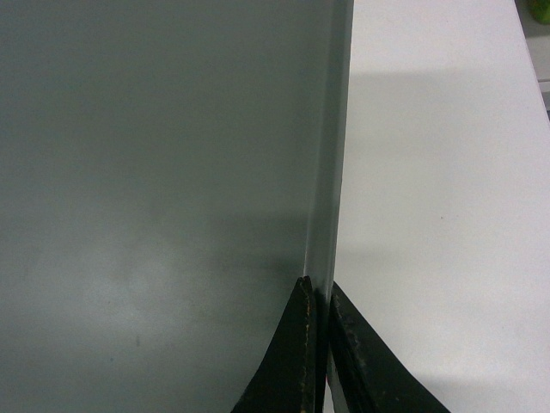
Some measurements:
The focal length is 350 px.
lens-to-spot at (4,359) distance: 0.116 m.
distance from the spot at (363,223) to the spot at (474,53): 0.164 m.
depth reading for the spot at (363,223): 0.235 m.
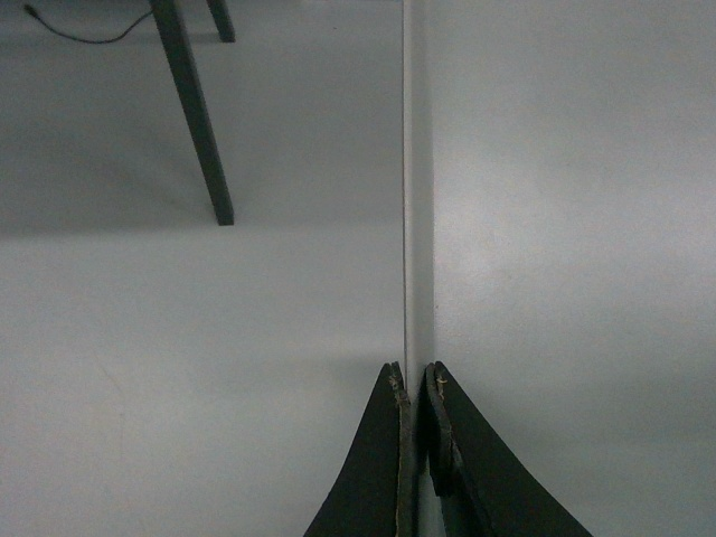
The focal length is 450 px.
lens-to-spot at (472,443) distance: 0.073 m.
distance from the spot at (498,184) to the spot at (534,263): 0.025 m.
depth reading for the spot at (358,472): 0.067 m.
